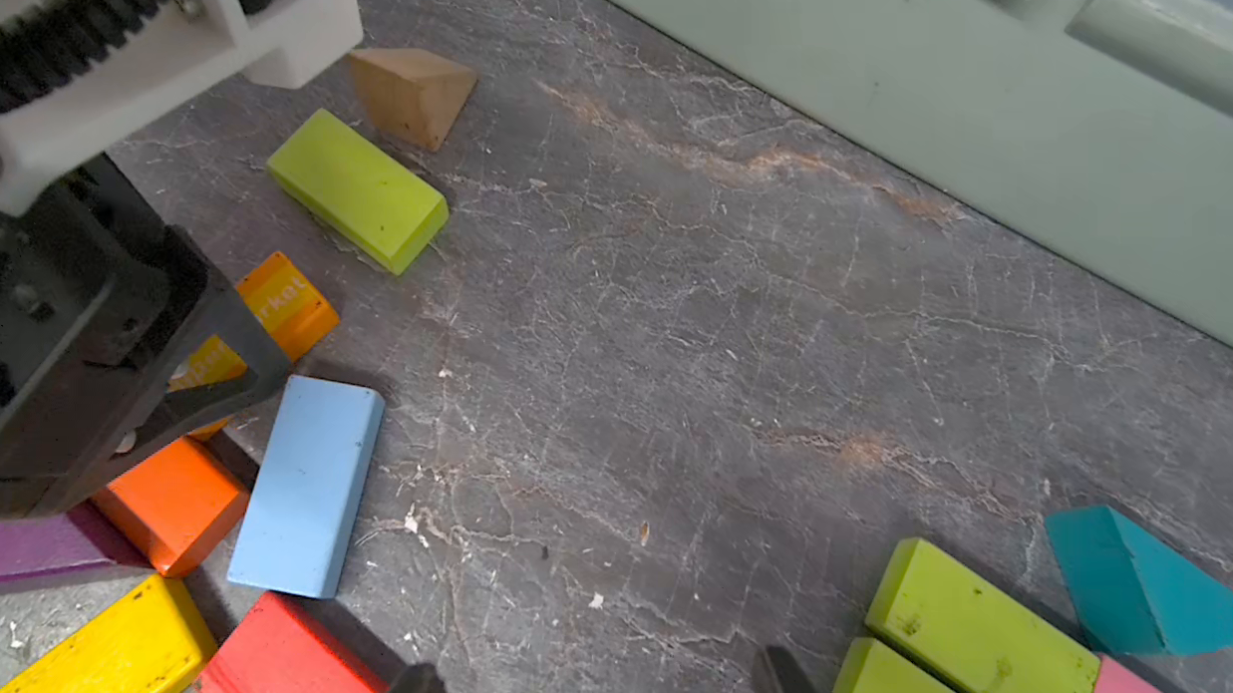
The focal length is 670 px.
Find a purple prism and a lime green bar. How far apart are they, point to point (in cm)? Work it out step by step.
Purple prism: pixel (75, 544), depth: about 18.4 cm
Lime green bar: pixel (334, 171), depth: about 24.2 cm
Gap in the image plane: about 12.0 cm
Depth gap = 24.2 - 18.4 = 5.8 cm
Total distance = sqrt(gap in the image plane^2 + depth gap^2) = sqrt(12.0^2 + 5.8^2) = 13.3 cm
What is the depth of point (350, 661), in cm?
19.3
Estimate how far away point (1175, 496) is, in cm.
23.5
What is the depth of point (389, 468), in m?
0.223
